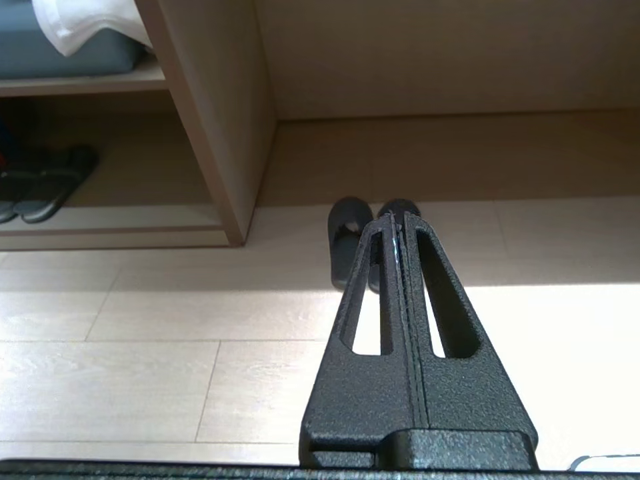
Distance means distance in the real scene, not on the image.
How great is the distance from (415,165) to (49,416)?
98.0cm

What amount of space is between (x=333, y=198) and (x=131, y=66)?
0.534 m

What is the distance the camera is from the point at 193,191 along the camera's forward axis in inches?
42.89

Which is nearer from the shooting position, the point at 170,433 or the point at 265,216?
the point at 170,433

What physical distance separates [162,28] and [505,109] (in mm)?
993

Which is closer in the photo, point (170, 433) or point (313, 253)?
point (170, 433)

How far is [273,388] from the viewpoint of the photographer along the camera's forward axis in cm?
80.7

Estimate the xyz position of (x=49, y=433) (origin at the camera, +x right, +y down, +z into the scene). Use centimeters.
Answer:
(-48.0, 34.4, 81.1)

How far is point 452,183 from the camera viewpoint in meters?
1.103

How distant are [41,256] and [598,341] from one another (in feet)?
4.110

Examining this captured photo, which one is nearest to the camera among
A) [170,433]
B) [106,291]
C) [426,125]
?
[170,433]

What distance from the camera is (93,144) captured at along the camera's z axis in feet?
4.195

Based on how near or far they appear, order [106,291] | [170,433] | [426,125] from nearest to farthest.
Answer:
[170,433], [106,291], [426,125]

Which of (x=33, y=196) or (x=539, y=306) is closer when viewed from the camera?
(x=539, y=306)

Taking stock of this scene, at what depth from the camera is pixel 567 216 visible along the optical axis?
3.227ft

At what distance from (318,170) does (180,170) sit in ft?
1.174

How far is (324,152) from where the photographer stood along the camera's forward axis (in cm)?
124.6

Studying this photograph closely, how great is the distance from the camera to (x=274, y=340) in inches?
34.35

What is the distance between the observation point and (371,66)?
121.6 centimetres

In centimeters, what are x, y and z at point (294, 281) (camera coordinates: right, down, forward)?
(-5.2, 9.0, 96.1)

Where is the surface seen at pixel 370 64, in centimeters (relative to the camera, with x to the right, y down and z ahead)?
(14.6, -49.6, 121.3)

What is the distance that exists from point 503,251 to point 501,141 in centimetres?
41.3

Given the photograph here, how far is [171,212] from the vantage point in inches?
41.15
